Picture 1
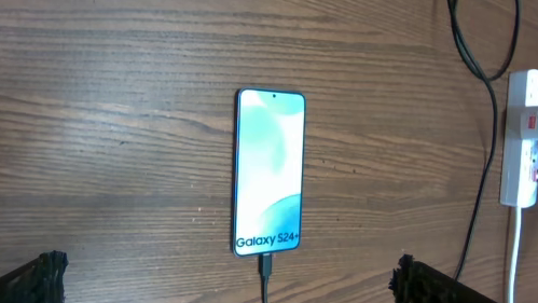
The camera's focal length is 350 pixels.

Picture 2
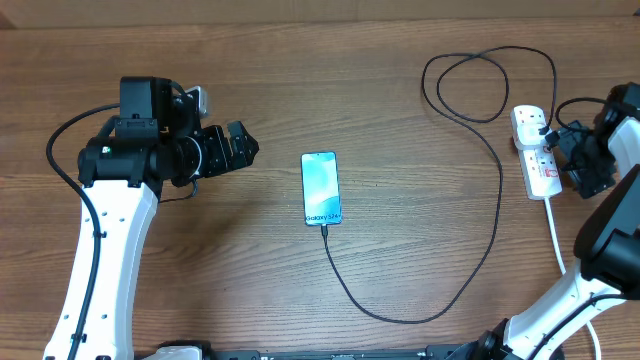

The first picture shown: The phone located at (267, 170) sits 9.7 inches from the gripper's fingertips.
